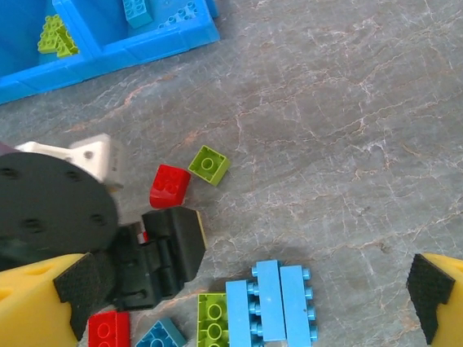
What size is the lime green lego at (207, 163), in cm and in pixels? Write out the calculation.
Physical size ≈ 3.6 cm
Edges: (195, 156), (224, 174)
Size in the image = √((224 - 195)² + (174 - 156)²) = 34 px
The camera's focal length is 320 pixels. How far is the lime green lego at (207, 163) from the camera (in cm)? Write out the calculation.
Distance = focal length × physical size / size in the image = 320 × 3.6 / 34 = 33.9 cm
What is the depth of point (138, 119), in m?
0.41
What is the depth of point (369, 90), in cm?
35.1
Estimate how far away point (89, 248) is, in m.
0.13
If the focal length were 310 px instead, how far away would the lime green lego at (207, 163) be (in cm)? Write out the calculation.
Distance = focal length × physical size / size in the image = 310 × 3.6 / 34 = 32.8 cm
